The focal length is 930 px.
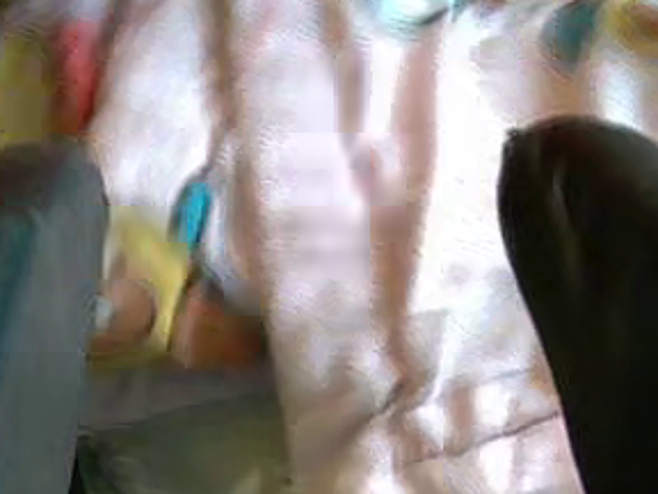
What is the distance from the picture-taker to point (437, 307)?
375 millimetres

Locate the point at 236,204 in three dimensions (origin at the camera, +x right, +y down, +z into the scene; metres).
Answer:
(-0.040, -0.017, 0.380)

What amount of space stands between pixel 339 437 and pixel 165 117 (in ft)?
0.502

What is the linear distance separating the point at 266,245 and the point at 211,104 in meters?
0.071

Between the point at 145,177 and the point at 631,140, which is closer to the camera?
the point at 631,140

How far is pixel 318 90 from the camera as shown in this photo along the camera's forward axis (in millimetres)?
412

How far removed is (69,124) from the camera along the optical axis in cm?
39.6

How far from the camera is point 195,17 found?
413 mm

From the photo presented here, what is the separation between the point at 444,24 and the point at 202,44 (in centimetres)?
13.3

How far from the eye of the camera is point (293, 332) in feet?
1.198

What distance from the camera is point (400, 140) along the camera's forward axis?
1.342 ft

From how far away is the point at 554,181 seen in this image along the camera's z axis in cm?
8.9

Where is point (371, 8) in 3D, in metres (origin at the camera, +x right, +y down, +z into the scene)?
(0.019, -0.114, 0.448)

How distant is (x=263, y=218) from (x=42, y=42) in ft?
0.459

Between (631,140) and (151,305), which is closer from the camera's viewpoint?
(631,140)

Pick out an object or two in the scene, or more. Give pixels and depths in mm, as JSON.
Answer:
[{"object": "blanket", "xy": [341, 177], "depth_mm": 393}]

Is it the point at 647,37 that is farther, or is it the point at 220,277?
the point at 647,37

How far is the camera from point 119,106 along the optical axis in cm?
38.6
